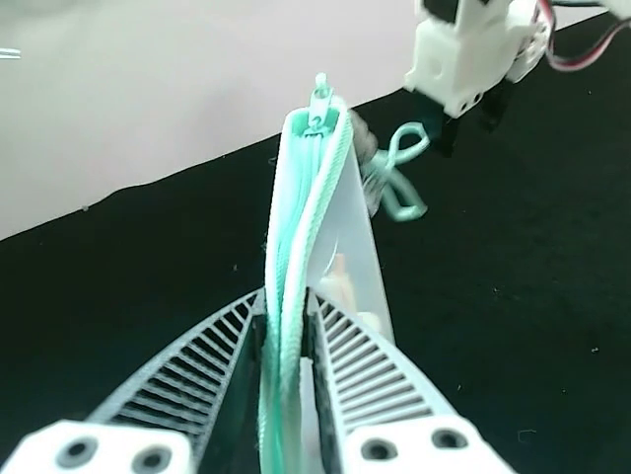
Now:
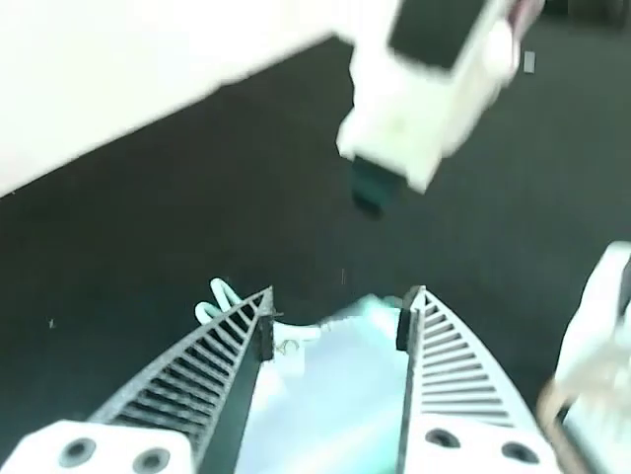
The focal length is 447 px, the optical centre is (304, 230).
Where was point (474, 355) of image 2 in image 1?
on the gripper
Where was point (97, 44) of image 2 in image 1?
[324, 64]
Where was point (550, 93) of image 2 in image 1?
out of view
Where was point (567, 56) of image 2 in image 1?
out of view
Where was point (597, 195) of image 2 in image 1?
out of view
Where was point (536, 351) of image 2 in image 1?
out of view
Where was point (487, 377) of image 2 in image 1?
on the gripper
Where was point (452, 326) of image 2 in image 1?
on the gripper
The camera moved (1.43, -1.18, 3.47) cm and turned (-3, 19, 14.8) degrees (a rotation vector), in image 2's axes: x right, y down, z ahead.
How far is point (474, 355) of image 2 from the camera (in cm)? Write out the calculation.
In image 1: it moves with the camera, so can't triangulate
Depth: about 10.1 cm
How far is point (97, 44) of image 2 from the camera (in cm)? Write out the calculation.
In image 1: (324, 64)
Lens distortion: small
Without the rotation = (324, 64) rotated by (3, -19, -14.8) degrees = (121, 47)
Shift in x = 121 - 97 = 24 px
Pixels from centre = 121 - 304 = -183 px
Depth = (focal length * move right - pixels from centre * move ahead) / shift = (447 * 1.43 - (-183) * 3.47) / 24 = (639.21 - (-635.01)) / 24 = 1274.22 / 24 = 53.1 cm
